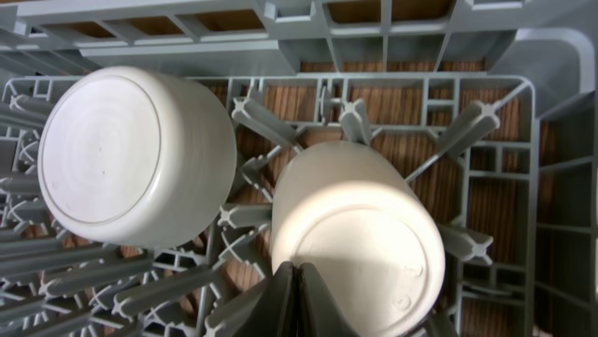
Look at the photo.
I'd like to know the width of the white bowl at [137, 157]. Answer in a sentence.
To fit around the white bowl at [137, 157], the fingers should spread 11.4 centimetres.

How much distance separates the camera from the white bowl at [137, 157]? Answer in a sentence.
The camera is separated from the white bowl at [137, 157] by 15.9 centimetres.

